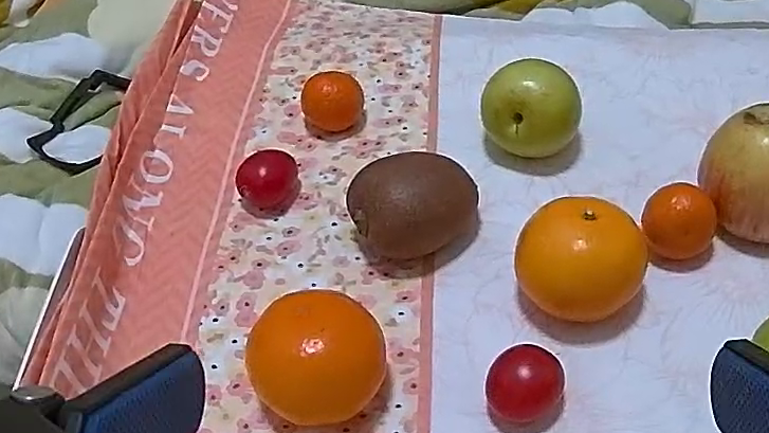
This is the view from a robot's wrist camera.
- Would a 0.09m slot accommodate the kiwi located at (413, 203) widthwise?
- yes
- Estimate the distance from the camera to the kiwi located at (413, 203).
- roughly 0.366m
